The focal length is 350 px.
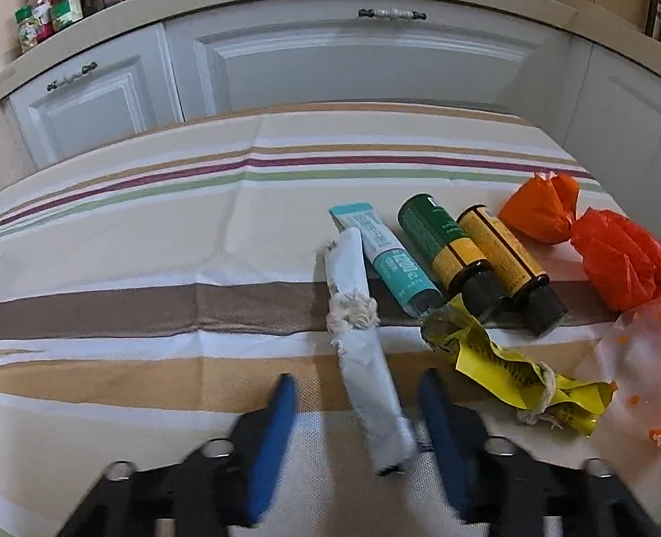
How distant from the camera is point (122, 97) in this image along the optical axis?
1.644 ft

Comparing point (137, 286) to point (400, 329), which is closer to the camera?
point (400, 329)

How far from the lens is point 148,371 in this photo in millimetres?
129

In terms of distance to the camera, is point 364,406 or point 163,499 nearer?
point 163,499

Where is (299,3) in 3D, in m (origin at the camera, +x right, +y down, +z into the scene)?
(-0.061, -0.446, 0.450)

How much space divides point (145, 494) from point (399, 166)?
0.759 ft

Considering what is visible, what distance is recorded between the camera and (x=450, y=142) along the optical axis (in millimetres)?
261

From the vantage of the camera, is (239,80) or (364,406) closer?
(364,406)

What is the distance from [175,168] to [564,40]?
775 mm

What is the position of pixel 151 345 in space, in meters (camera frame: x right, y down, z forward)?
(-0.081, 0.033, 0.138)

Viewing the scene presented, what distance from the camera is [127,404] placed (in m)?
0.118

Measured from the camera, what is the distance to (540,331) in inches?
5.00

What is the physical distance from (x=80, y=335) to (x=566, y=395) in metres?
0.221

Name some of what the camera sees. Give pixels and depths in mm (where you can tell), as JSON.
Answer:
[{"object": "clear orange-dotted bag", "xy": [650, 369]}, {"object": "yellow wrapper", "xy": [515, 369], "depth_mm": 103}, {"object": "orange plastic bag", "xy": [628, 262], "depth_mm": 119}, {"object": "grey-white rolled wrapper", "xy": [361, 346], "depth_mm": 119}, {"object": "green bottle", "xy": [437, 246], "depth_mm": 149}, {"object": "teal tube", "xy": [392, 266], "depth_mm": 147}]

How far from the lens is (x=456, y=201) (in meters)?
0.203

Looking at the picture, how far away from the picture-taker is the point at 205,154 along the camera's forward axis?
0.853ft

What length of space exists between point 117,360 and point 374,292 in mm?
124

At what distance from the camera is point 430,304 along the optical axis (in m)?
0.134
